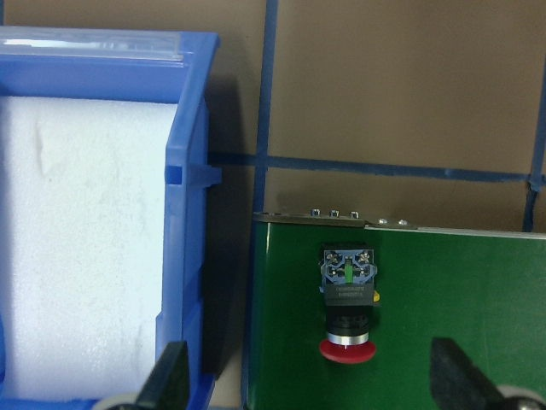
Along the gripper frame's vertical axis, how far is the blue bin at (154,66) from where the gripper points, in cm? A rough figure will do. up 14
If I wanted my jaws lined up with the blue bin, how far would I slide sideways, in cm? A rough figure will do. left 10
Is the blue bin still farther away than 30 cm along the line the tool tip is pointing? No.
